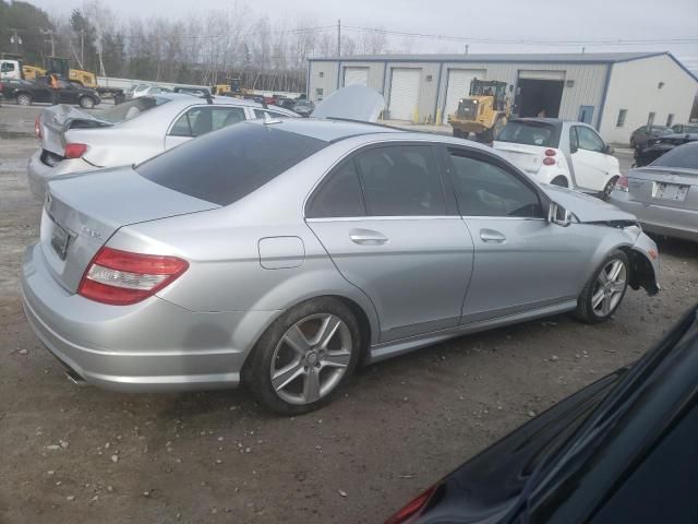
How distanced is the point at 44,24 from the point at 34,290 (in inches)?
3489

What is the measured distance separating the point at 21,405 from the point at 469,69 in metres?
42.8

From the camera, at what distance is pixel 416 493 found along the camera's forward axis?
2.70 meters

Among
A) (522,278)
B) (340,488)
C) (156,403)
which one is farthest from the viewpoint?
(522,278)

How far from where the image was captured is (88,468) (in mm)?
2709

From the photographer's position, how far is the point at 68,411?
10.3 feet

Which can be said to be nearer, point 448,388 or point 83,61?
point 448,388

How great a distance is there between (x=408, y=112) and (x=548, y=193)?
44440 millimetres

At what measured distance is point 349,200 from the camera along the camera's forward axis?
328 centimetres

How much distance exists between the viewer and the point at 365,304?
3.25 m

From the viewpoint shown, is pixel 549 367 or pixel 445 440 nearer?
pixel 445 440

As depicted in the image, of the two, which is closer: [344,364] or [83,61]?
[344,364]

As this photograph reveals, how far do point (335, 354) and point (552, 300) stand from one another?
2.02 metres

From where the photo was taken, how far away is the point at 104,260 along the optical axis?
2664mm

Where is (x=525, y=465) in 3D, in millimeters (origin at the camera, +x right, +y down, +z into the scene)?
(434, 501, 1426)

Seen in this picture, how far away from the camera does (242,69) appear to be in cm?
7994

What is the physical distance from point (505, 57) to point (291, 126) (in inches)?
1627

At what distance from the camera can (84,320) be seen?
2.64 m

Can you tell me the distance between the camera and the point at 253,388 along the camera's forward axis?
3025 mm

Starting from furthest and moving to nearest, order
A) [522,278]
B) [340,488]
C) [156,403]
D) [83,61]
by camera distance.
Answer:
[83,61] → [522,278] → [156,403] → [340,488]

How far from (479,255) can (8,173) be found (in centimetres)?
940

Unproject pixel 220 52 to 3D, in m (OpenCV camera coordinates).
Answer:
(-17.49, -28.51, 79.00)

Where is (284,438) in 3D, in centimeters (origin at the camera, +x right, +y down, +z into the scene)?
(-34, 93, 306)
